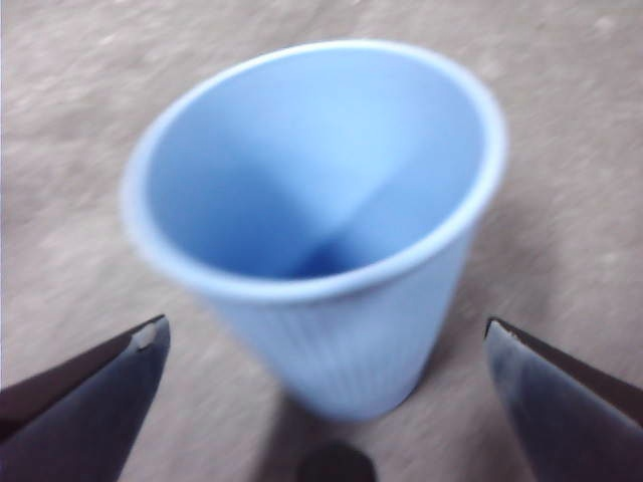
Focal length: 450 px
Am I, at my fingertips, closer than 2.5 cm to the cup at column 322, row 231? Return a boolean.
false

